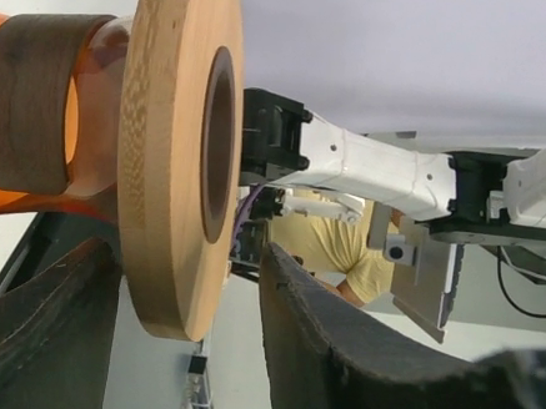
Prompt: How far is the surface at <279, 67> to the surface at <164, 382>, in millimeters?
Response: Roughly 480 millimeters

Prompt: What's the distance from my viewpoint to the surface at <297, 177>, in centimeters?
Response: Roughly 50.9 centimeters

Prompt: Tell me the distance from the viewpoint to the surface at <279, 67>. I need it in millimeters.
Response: Roughly 819 millimeters

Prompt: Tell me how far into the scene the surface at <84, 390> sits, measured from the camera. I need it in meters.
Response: Roughly 0.107 meters

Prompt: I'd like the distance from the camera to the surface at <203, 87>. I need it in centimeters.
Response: Roughly 13.3 centimeters

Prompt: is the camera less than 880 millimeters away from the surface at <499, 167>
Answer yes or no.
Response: Yes

